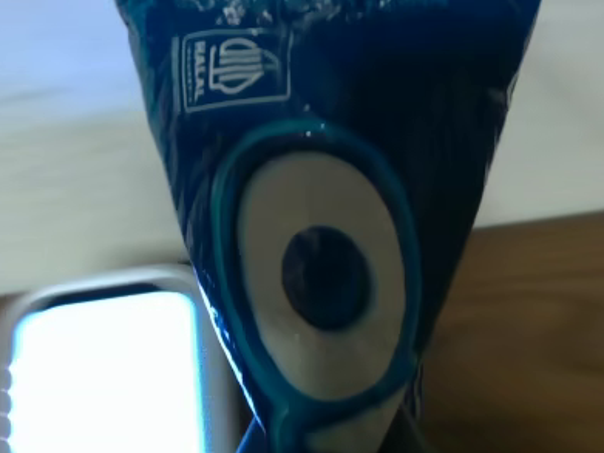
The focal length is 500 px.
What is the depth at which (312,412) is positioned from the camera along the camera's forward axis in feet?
0.206

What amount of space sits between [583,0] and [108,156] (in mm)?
226

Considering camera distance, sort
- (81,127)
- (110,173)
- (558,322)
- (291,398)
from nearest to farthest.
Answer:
(291,398) → (81,127) → (110,173) → (558,322)

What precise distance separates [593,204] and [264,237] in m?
0.316

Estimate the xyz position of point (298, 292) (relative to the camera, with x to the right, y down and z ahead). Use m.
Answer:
(0.000, 0.009, 0.067)

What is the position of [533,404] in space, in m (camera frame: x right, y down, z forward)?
(0.121, 0.093, 0.254)

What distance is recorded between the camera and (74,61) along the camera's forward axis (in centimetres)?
20.9

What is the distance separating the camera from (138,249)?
0.305 meters

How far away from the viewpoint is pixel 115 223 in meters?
0.286

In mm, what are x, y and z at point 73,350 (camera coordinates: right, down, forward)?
(-93, 51, 207)

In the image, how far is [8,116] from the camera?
0.228 m

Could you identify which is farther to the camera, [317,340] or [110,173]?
[110,173]

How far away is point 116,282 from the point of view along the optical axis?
21.8cm

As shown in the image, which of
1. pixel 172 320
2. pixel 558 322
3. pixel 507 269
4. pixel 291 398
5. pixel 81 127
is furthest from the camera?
pixel 507 269

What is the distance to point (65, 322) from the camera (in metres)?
0.212

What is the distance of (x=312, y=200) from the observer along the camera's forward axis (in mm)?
70

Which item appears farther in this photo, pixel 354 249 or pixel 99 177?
pixel 99 177

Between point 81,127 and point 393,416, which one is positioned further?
point 81,127

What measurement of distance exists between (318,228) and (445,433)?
0.220m

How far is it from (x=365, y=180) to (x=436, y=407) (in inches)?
8.70

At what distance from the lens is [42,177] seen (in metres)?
0.256

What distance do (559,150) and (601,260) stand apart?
8.2cm
